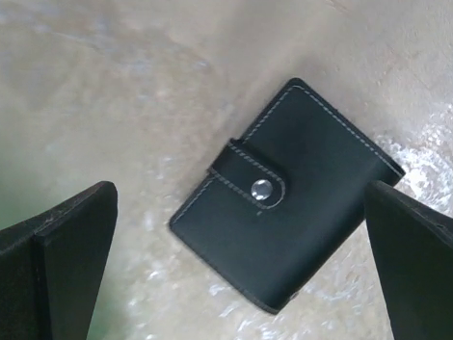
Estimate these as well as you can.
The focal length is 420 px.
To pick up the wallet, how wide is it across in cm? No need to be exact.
10
